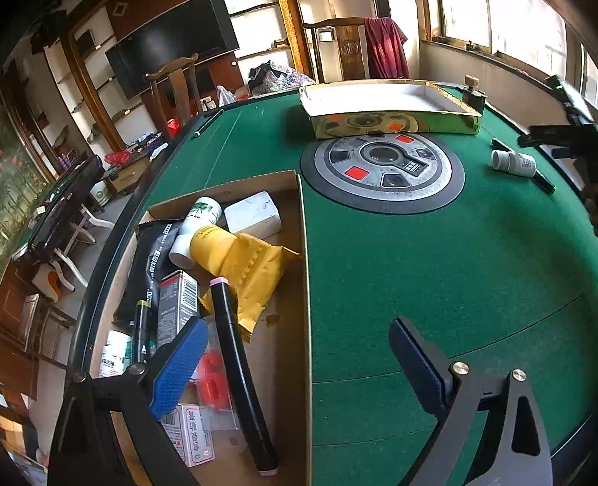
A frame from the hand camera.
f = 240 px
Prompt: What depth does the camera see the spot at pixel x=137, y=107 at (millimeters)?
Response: 1736 mm.

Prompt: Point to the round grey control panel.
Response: x=382, y=167

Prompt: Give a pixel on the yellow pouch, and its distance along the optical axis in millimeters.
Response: x=243, y=263, 172 mm

